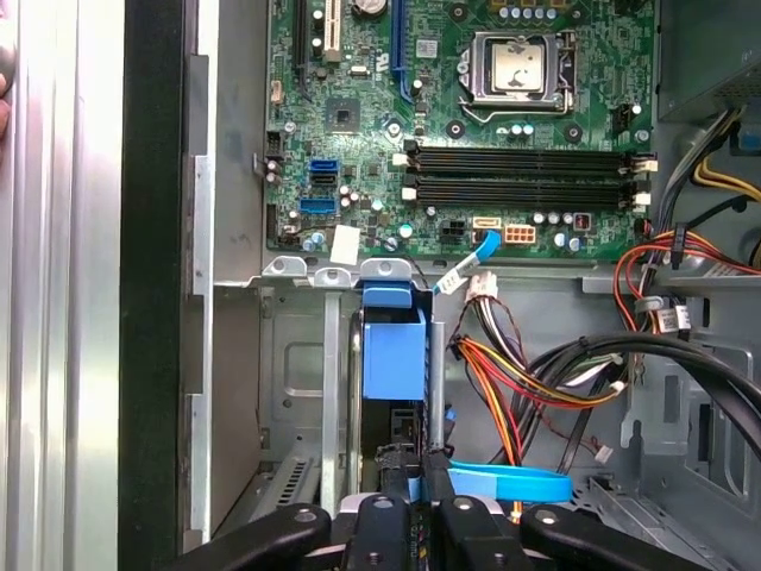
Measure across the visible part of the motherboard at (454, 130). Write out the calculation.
True span ~ 24.8 cm
Edges: (268, 130), (651, 130)
Span in the image = 651 - 268 = 383 px
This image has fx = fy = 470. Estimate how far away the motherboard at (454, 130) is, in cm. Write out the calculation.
Distance from the camera = focal length * true span / span in the image = 470 * 24.8 / 383 = 30.4 cm
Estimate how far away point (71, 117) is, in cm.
32.0
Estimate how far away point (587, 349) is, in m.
0.261
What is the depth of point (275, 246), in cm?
30.6
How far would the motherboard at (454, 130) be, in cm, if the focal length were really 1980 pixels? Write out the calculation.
Distance from the camera = focal length * true span / span in the image = 1980 * 24.8 / 383 = 128.2 cm
